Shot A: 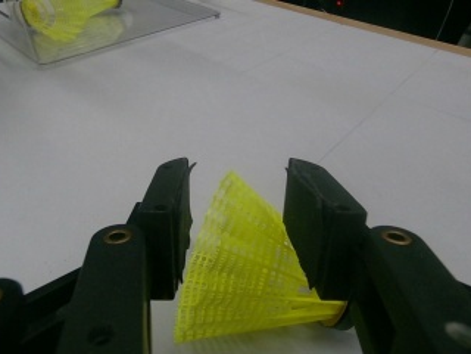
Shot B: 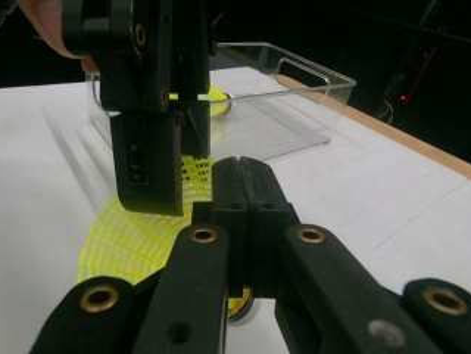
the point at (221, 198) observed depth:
9cm
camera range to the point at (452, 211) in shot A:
20cm
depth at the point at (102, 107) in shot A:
25cm
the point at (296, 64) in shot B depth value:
41cm
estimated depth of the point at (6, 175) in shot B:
25cm
